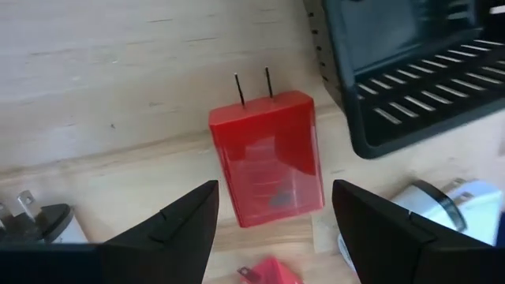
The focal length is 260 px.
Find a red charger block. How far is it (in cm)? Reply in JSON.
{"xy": [268, 158], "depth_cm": 11.0}
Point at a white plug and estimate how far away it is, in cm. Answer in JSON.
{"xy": [442, 209], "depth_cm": 13.7}
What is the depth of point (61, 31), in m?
0.106
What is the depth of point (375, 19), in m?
0.122
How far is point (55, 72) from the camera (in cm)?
11.1
